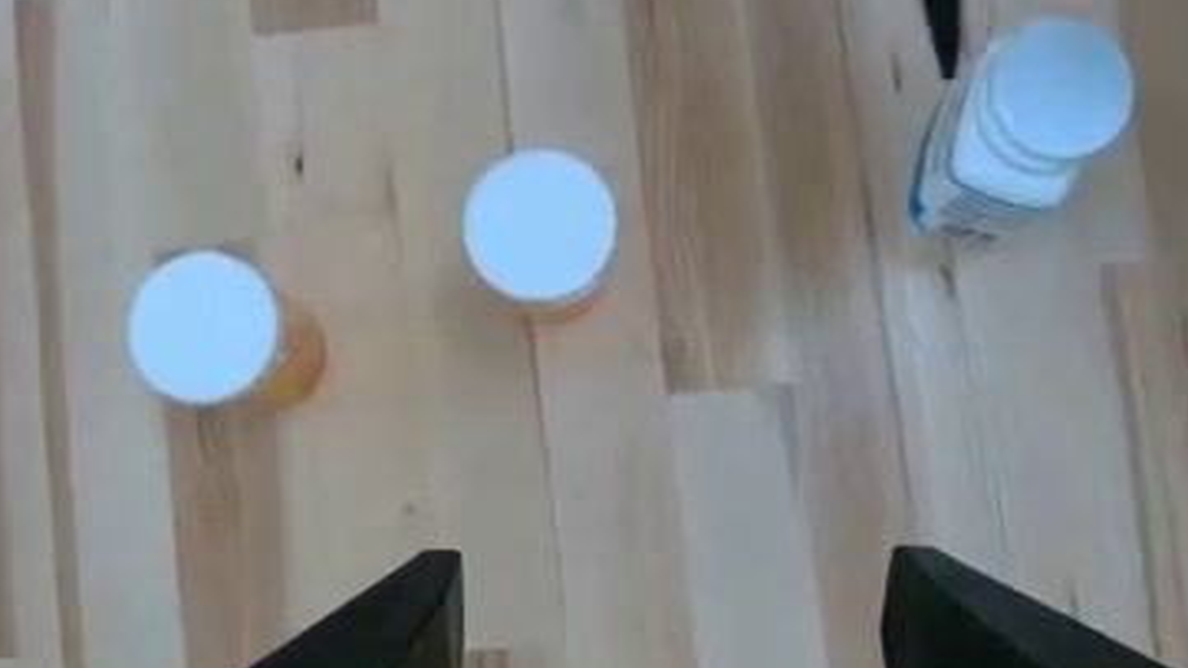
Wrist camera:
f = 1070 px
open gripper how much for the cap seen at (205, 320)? 4.4 centimetres
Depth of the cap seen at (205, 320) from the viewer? 31.3 centimetres, roughly.
